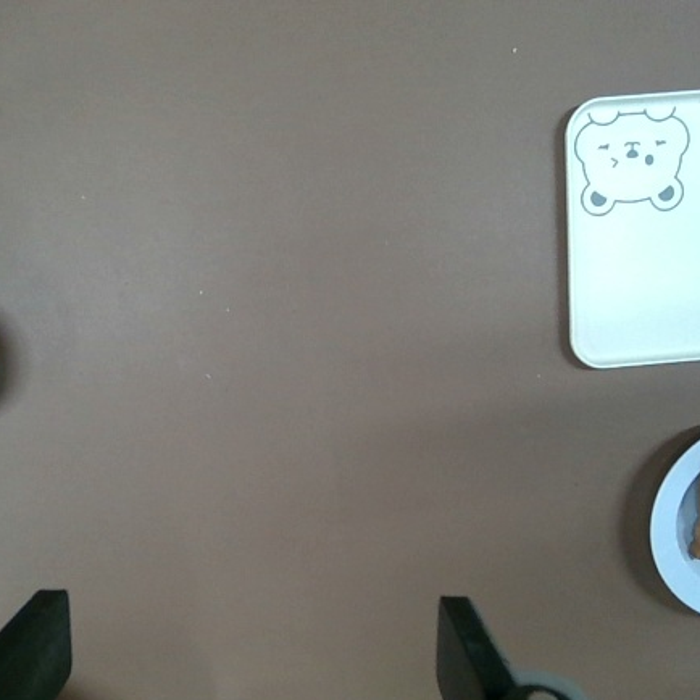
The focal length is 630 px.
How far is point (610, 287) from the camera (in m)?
0.64
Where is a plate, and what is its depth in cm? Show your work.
Position in the image: (686, 181)
Endpoints: (684, 92), (691, 360)
Apparent size = sqrt((691 - 684)^2 + (360 - 92)^2) = 268 px
Real size ≈ 26.8 cm
Distance from the camera = focal length * real size / apparent size = 630 * 26.8 / 268 = 63.0 cm
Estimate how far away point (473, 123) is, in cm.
61.8
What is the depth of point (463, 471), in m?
0.67
